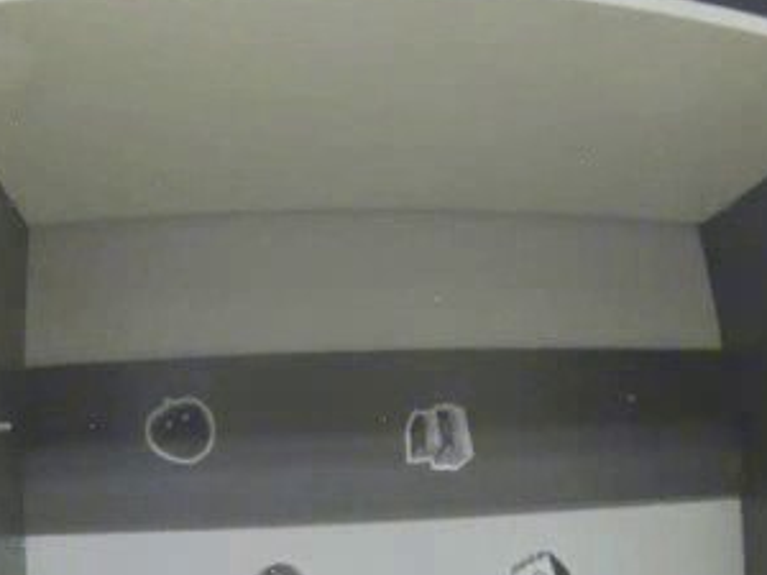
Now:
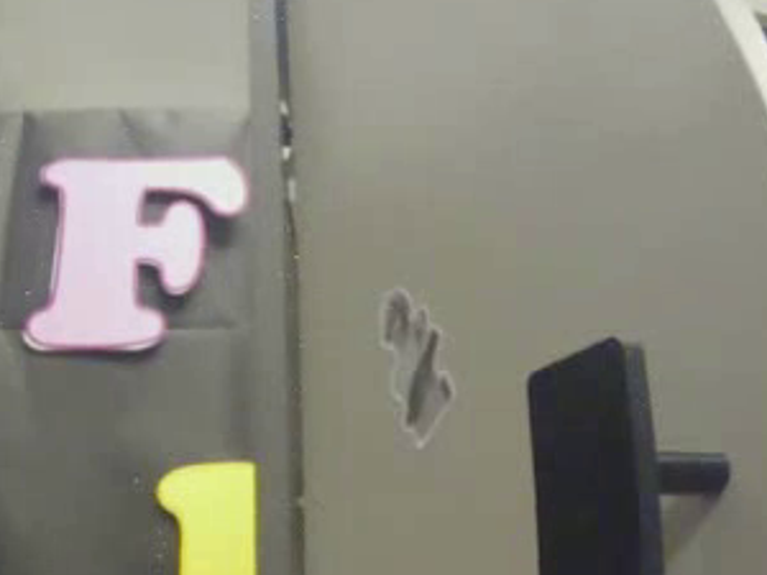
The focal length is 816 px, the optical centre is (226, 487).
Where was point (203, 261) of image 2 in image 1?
out of view
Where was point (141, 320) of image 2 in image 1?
out of view
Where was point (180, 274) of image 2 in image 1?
out of view
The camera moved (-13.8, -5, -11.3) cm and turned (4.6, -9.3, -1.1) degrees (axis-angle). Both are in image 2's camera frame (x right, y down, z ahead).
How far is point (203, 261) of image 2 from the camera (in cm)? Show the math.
Match in image 1: out of view, so can't triangulate
Depth ≈ 111.7 cm
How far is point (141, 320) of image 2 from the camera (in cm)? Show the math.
Match in image 1: out of view, so can't triangulate
Depth ≈ 108.5 cm
